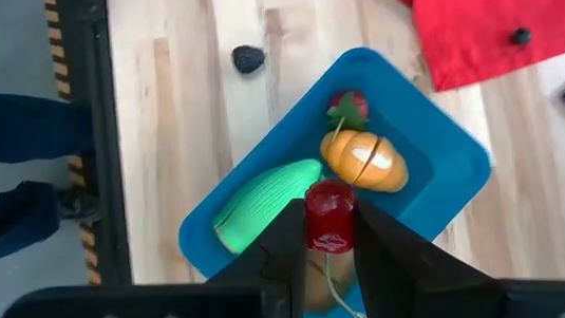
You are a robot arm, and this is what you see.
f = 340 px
1. Of the spot at [452, 224] and the spot at [204, 265], which is a longer way from the camera? Answer in a sentence.
Between the spot at [452, 224] and the spot at [204, 265], the one lying at greater depth is the spot at [452, 224].
2. Determine whether the spot at [542, 124] is positioned at a distance of less than 59 centimetres from the camera. (yes/no)
Yes
3. How far does the camera sit from the spot at [128, 111]? Answer in a sentence.
Relative to the camera, the spot at [128, 111] sits at a depth of 30.2 centimetres.
4. Please report the distance between the lens and the spot at [13, 86]. Answer in a sentence.
From the lens, the spot at [13, 86] is about 117.8 centimetres away.
5. Quick one: depth of the spot at [202, 139]? Answer in a sentence.
The estimated depth of the spot at [202, 139] from the camera is 29.6 centimetres.
6. What is the depth value of the spot at [283, 45]? Answer in a sentence.
Seen from the camera, the spot at [283, 45] lies at a depth of 29.5 centimetres.
7. how far the spot at [13, 86] from the spot at [542, 124]
Reply in plain English.
Straight-line distance, the spot at [13, 86] to the spot at [542, 124]: 145.6 centimetres.
